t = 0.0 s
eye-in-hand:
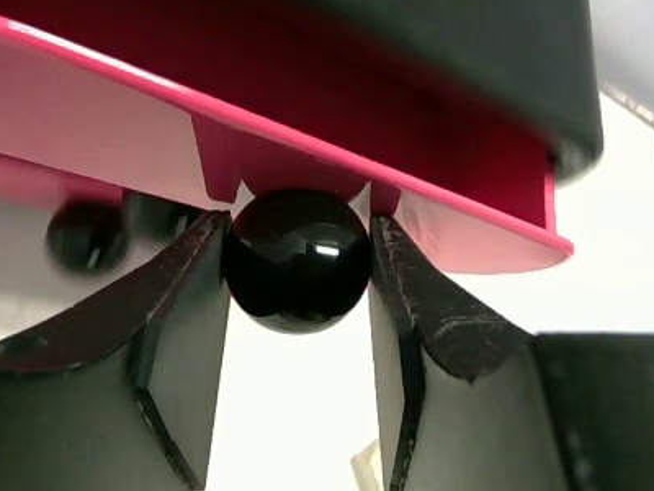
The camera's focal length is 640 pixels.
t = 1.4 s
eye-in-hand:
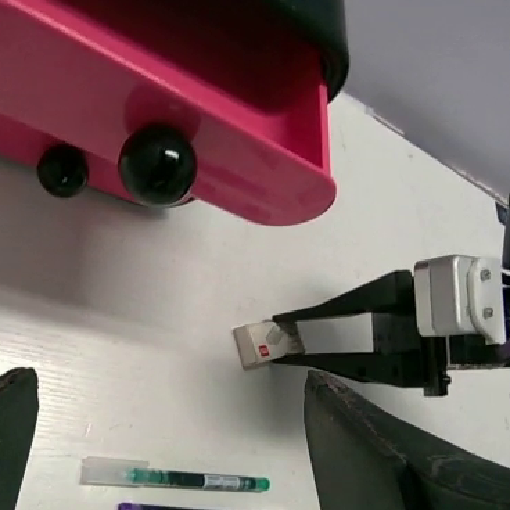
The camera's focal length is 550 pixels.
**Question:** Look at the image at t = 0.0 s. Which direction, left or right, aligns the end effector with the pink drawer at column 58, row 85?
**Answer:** It's left for the pink drawer at column 58, row 85.

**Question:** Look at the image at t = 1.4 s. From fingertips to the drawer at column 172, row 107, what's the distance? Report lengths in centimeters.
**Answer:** The gap is 10.8 cm.

